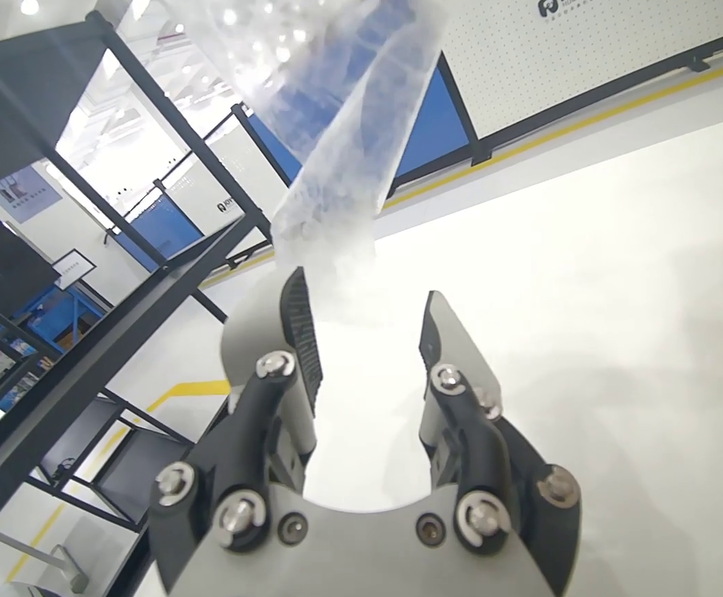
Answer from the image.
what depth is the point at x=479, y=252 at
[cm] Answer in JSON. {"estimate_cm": 30.4}
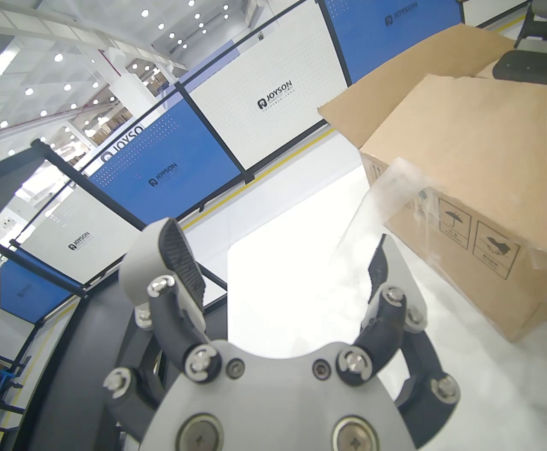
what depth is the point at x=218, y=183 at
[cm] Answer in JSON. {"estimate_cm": 236.7}
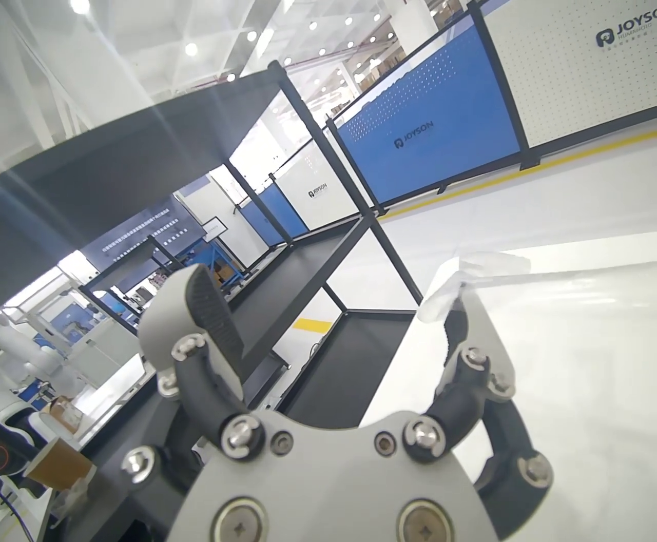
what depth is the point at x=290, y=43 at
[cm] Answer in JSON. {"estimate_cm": 412.5}
